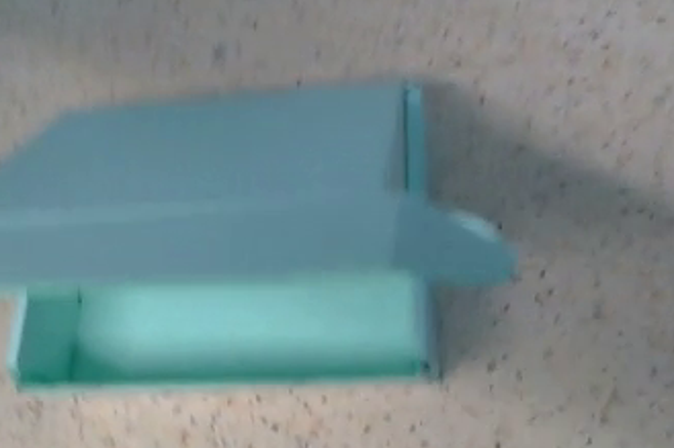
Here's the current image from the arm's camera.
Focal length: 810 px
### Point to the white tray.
Not in frame.

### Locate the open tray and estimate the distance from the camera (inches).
x=218, y=336, 12.3 inches

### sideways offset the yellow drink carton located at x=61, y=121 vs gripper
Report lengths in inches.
Not in frame.

